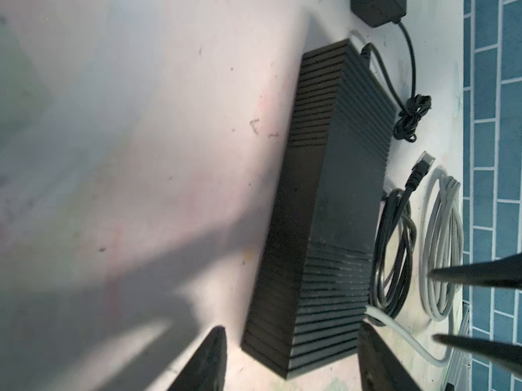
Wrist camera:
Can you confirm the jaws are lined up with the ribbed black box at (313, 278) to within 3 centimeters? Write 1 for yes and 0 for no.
1
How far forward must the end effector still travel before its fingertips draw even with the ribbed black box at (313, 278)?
Ignoring sideways offset, the ribbed black box at (313, 278) is ahead of the fingertips along the gripper's pointing direction by 0.9 inches.
